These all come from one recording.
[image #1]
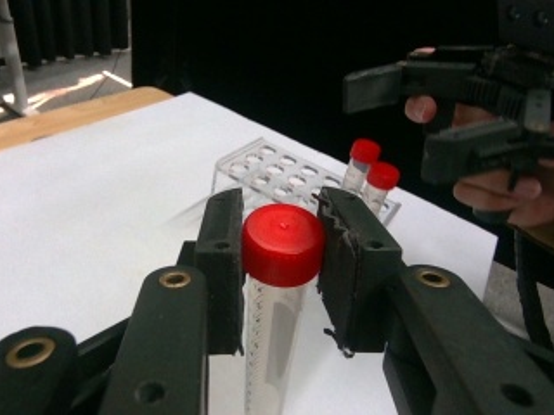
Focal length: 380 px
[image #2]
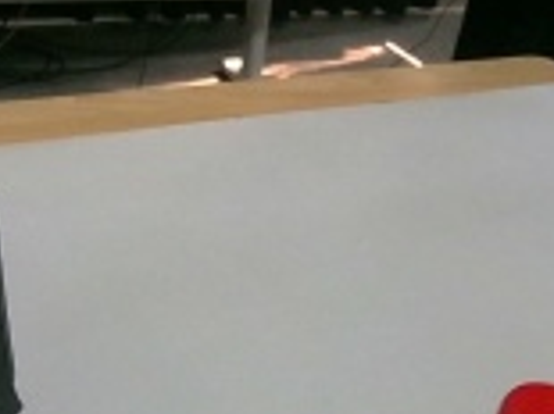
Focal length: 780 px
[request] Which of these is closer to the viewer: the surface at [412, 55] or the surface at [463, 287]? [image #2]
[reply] the surface at [463, 287]
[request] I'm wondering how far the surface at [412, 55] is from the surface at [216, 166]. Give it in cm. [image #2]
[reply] 207.0 centimeters
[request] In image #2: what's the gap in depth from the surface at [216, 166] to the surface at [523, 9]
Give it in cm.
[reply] 110.9 centimeters
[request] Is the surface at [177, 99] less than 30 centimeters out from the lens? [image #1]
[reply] no
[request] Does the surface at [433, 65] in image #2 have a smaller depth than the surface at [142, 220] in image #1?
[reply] no
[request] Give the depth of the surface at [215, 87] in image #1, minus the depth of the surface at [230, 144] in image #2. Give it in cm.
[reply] 88.1 centimeters
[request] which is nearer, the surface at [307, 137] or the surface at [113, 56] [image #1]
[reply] the surface at [307, 137]
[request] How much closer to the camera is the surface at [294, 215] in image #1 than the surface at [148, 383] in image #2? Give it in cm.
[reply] 21.9 centimeters
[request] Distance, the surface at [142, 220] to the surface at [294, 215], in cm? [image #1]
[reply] 30.3 centimeters
